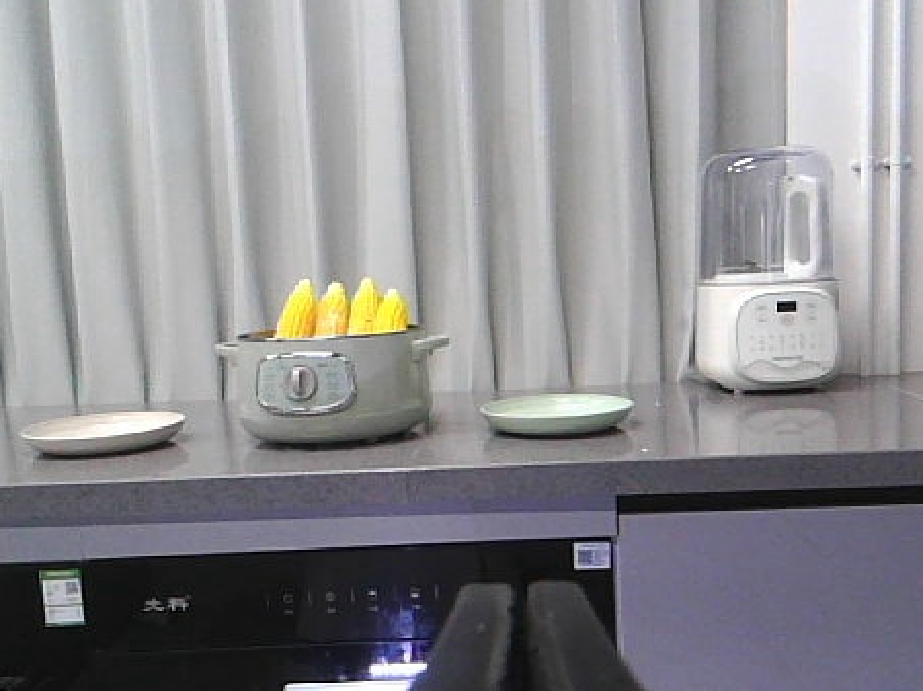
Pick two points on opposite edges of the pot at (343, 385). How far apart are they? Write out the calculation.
Physical size ≈ 23.2 cm
Edge pixels: (236, 389), (427, 382)
Size in the image = √((427 − 236)² + (389 − 382)²) = 191 px
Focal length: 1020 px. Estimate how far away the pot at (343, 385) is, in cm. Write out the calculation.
Depth = focal length × physical size / size in the image = 1020 × 23.2 / 191 = 123.9 cm
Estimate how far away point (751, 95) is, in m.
1.71
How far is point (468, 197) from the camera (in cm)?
167.6
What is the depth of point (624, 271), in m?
1.70
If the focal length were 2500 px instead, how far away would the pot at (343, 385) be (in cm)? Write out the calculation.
Depth = focal length × physical size / size in the image = 2500 × 23.2 / 191 = 303.7 cm
